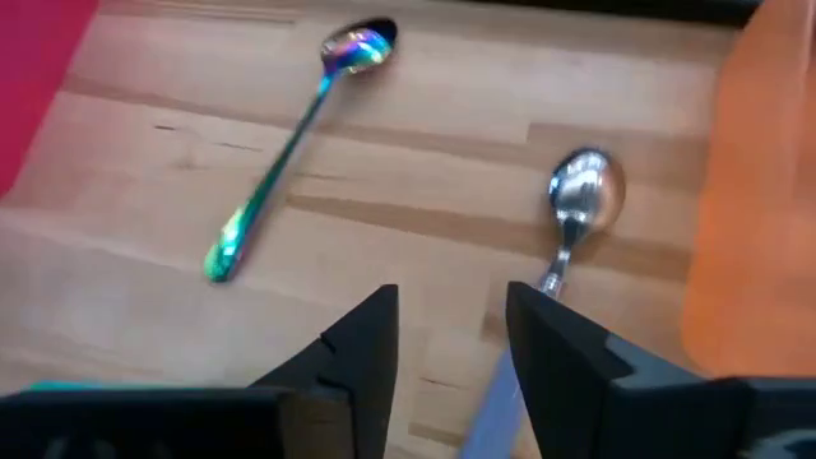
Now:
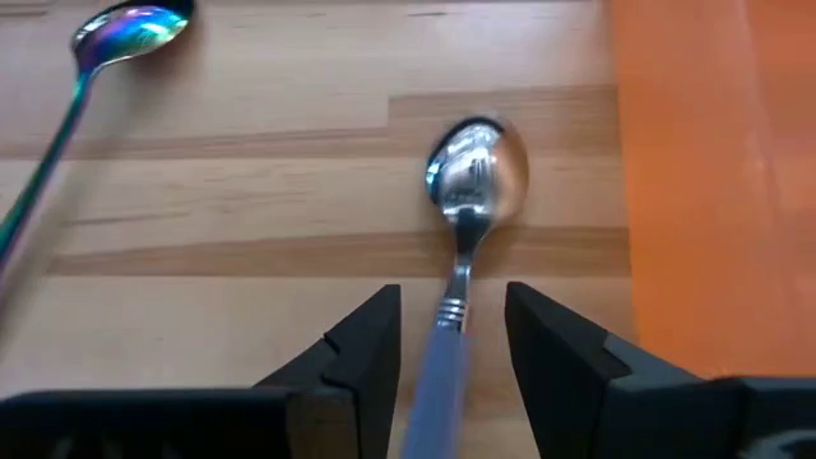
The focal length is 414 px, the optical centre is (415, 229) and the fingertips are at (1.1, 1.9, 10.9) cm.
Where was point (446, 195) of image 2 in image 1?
[561, 201]
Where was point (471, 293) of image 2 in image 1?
[566, 273]
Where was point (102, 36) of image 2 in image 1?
[340, 52]
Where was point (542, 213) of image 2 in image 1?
[629, 227]
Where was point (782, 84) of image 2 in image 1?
out of view
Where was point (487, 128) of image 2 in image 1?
[599, 156]
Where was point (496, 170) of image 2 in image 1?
[601, 189]
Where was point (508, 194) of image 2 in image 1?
[606, 208]
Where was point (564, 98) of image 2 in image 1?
[664, 143]
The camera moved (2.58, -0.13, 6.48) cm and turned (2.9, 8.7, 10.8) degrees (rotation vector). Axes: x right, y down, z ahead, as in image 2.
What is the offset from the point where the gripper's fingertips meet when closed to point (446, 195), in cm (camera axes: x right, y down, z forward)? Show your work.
Match in image 1: (561, 201)
Lens distortion: small
Corrected for the turn = (561, 201) rotated by (-2.9, -8.7, -10.8) degrees = (488, 203)
Disparity in x = 488 − 446 = 42 px
Pixels from centre = 488 − 415 = 73 px
Depth = (focal length × move right − pixels from centre × move ahead) ÷ disparity = (414 × 2.58 − 73 × 6.48) ÷ 42 = (1068.12 − 473.04) ÷ 42 = 595.08 ÷ 42 = 14.2 cm
Right of the camera = (x − centre x) × depth ÷ focal length = (446 − 415) × 14.2 ÷ 414 = 1.1 cm
Down from the camera = (y − centre y) × depth ÷ focal length = (195 − 229) × 14.2 ÷ 414 = -1.2 cm
From the fingertips = (right, down, depth) − fingertips = (1.1, -1.2, 14.2) − (1.1, 1.9, 10.9) = (0.0, -3.1, 3.3) cm
Between the fingers? no
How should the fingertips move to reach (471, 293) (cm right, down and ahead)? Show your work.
Match in image 1: (566, 273)
Lens distortion: small
Corrected for the turn = (566, 273) rotated by (-2.9, -8.7, -10.8) degrees = (506, 270)
Disparity in x = 506 − 471 = 35 px
Pixels from centre = 506 − 415 = 91 px
Depth = (focal length × move right − pixels from centre × move ahead) ÷ disparity = (414 × 2.58 − 91 × 6.48) ÷ 35 = (1068.12 − 589.68) ÷ 35 = 478.44 ÷ 35 = 13.7 cm
Right of the camera = (x − centre x) × depth ÷ focal length = (471 − 415) × 13.7 ÷ 414 = 1.9 cm
Down from the camera = (y − centre y) × depth ÷ focal length = (293 − 229) × 13.7 ÷ 414 = 2.1 cm
From the fingertips = (right, down, depth) − fingertips = (1.9, 2.1, 13.7) − (1.1, 1.9, 10.9) = (0.8, 0.2, 2.8) cm
Between the fingers? no
